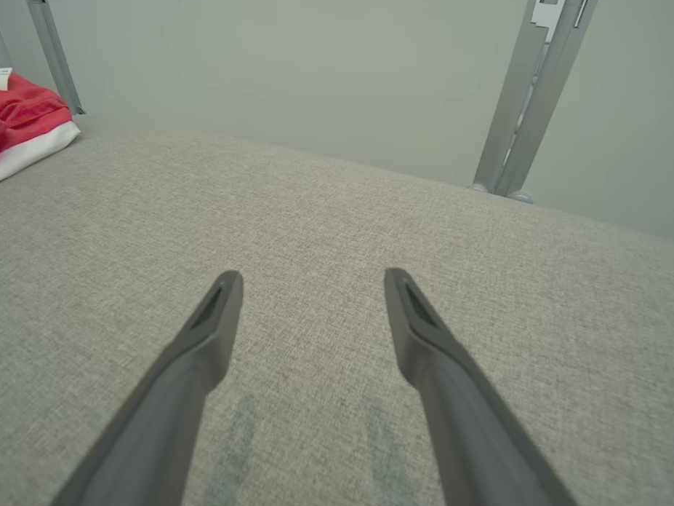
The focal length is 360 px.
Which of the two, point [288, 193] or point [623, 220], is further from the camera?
Point [623, 220]
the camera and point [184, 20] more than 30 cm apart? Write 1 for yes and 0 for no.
1
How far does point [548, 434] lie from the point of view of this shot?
Approximately 13.7 cm
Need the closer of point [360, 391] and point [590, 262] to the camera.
Point [360, 391]
